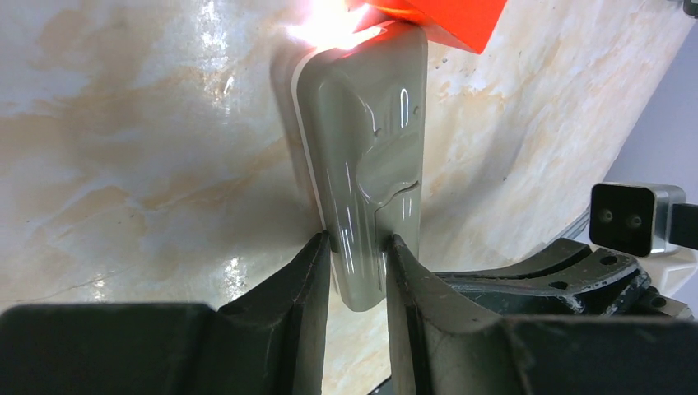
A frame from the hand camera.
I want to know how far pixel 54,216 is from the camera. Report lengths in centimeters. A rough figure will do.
roughly 8 centimetres

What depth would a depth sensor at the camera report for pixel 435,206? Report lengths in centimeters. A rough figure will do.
roughly 21 centimetres

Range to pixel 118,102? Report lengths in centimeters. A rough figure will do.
roughly 8 centimetres

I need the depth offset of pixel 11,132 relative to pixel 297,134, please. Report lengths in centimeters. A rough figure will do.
roughly -5 centimetres

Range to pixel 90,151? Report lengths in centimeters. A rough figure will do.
roughly 8 centimetres

